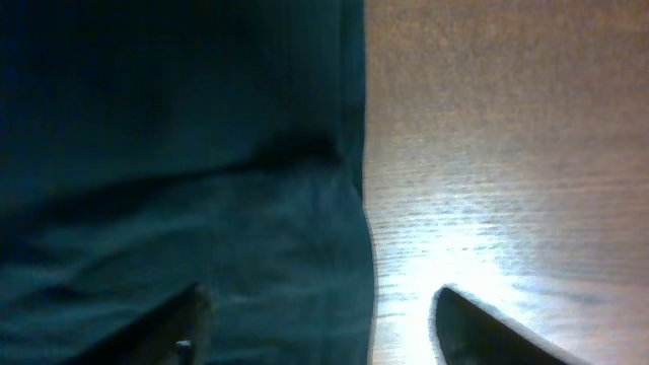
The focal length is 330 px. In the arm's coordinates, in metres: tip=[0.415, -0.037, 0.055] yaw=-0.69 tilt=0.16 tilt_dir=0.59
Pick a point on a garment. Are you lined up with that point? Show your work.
Garment: at (184, 105)
Where the gripper would land: (315, 218)
Error right in the picture ≈ -0.056 m
Error up in the picture ≈ 0.052 m
Picture right, in the arm's axes = (cos(yaw), sin(yaw)) = (cos(-0.69), sin(-0.69)) = (0.771, -0.637)
Picture up, in the arm's axes = (-sin(yaw), cos(yaw)) = (0.637, 0.771)
Move = error right · picture right + error up · picture up = -0.056 · (0.771, -0.637) + 0.052 · (0.637, 0.771) = (-0.010, 0.076) m
Goal = tip + move = (0.415, -0.037) + (-0.010, 0.076) = (0.405, 0.039) m
Distance to move = √((-0.010)² + 0.076²) = 0.077 m
Lined up (within 0.02 m)? 0.077 ≥ 0.02, so no
